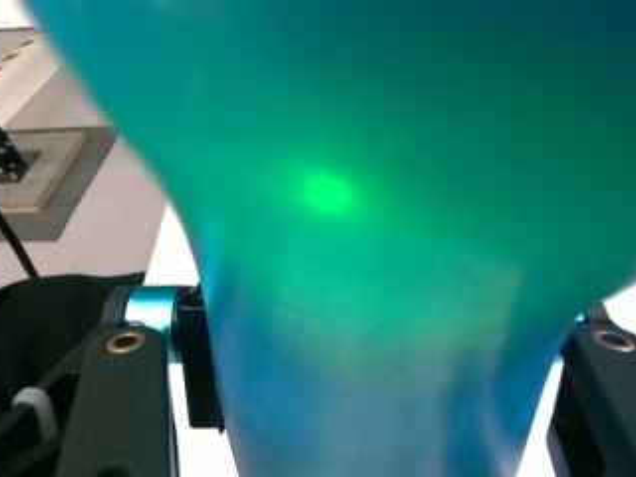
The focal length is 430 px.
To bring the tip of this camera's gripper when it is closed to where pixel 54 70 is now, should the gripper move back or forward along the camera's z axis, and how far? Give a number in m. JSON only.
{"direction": "forward", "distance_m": 1.965}

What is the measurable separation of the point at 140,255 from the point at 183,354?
1.158 metres

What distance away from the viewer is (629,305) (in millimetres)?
237

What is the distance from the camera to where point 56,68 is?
82.28 inches

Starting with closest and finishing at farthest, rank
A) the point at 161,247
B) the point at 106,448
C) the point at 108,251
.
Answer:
the point at 106,448
the point at 161,247
the point at 108,251

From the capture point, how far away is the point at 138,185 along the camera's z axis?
137.2cm

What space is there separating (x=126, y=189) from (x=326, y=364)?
4.755 ft

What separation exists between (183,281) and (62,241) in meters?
1.152

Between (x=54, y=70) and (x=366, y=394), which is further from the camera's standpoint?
(x=54, y=70)

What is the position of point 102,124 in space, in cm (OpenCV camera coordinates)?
(-85.8, -45.4, 166.6)

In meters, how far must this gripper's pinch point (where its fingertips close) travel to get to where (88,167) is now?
1.590

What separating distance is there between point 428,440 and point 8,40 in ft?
10.359

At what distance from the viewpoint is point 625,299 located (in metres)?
0.239

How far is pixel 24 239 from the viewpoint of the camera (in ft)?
4.007

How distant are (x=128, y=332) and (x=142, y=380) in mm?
14

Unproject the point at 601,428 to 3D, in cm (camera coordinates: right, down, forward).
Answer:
(3.9, 2.6, 6.1)

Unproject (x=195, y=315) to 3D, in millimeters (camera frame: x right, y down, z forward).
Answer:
(-24, 15, 84)

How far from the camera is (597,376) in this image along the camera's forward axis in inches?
2.57

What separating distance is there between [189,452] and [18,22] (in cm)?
332.0

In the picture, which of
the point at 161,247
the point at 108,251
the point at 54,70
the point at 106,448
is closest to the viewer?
the point at 106,448

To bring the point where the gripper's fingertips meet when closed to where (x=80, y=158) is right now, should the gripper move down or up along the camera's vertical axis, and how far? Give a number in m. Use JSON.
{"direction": "up", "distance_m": 0.297}

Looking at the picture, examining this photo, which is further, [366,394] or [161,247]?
[161,247]

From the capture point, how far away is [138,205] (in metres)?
1.301

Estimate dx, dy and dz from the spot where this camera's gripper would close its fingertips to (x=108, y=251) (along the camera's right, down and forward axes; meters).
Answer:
(-0.586, 0.030, 1.056)

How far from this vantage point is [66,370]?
2.78 inches

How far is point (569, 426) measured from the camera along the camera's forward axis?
0.073 m

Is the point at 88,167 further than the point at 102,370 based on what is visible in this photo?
Yes
